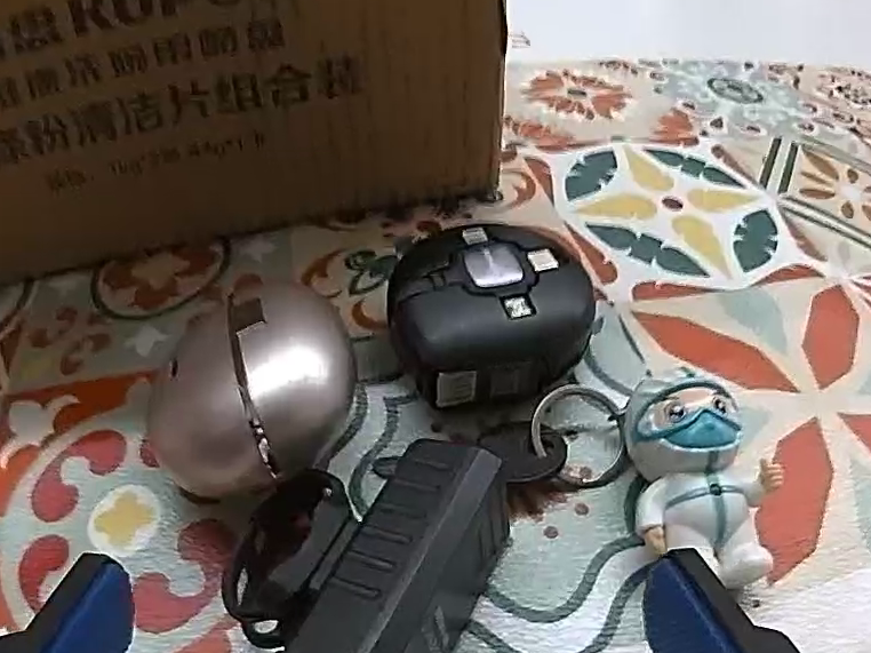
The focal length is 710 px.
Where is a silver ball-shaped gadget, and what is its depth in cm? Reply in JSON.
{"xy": [256, 403], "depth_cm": 13.5}
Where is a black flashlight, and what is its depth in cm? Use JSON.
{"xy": [388, 631], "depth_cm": 10.7}
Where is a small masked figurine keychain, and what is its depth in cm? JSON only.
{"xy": [702, 483], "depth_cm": 13.2}
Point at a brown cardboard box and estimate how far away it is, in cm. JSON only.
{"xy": [193, 71], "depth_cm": 18.3}
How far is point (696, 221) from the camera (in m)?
0.227
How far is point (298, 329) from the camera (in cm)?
14.4
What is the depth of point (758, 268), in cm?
20.7
